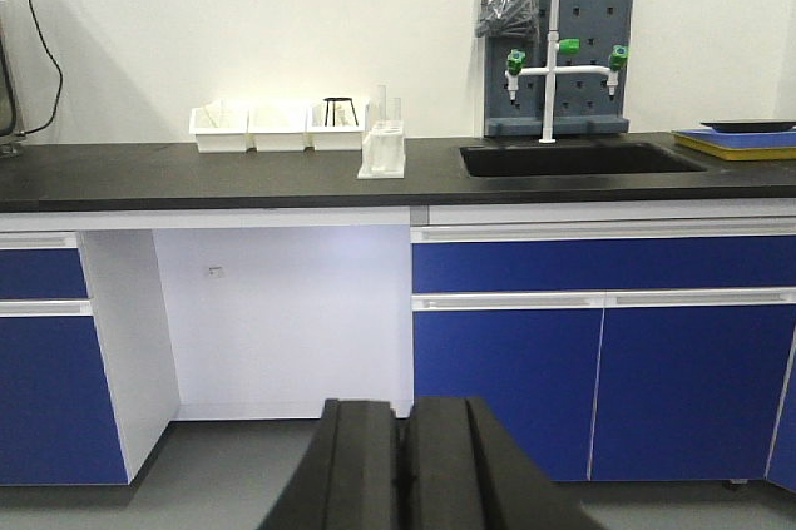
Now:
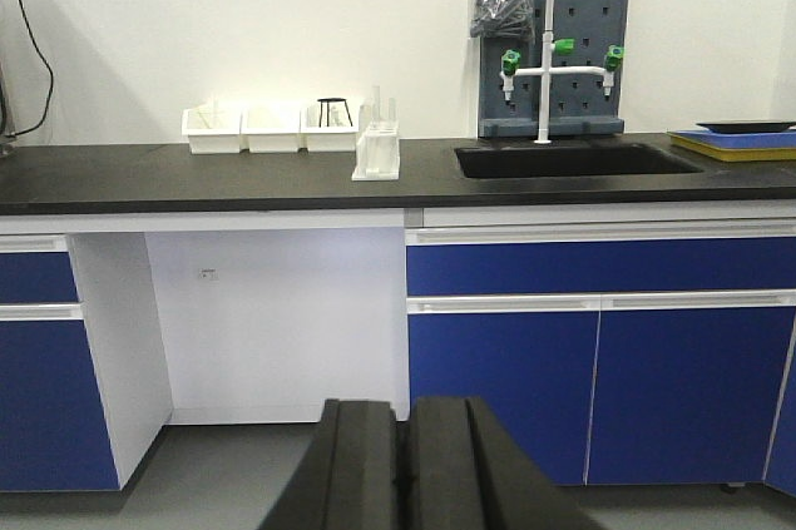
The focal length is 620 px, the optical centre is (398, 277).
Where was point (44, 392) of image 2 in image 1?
[54, 387]
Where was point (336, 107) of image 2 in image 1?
[342, 106]
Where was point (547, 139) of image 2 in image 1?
[551, 138]
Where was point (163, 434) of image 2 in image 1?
[170, 429]
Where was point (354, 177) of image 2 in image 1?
[359, 175]
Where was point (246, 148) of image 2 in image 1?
[253, 147]
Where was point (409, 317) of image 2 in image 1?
[414, 314]
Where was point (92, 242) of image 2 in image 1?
[101, 239]
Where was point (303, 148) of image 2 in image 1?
[310, 147]
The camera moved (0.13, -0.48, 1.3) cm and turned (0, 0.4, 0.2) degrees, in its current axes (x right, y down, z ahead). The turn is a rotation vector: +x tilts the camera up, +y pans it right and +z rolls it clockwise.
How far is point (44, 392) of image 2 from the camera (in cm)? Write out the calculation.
Same point in image 1: (54, 387)
Lens distortion: small
Without the rotation = (54, 387) rotated by (0, -0.4, -0.2) degrees = (49, 389)
Shift in x = 49 − 44 = 5 px, too small to triangulate
Estimated depth ≈ 135.0 cm
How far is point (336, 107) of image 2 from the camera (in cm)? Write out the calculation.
Same point in image 1: (342, 106)
Lens distortion: small
Without the rotation = (342, 106) rotated by (0, -0.4, -0.2) degrees = (337, 106)
Shift in x = 337 − 336 = 1 px, too small to triangulate
Estimated depth ≈ 171.1 cm
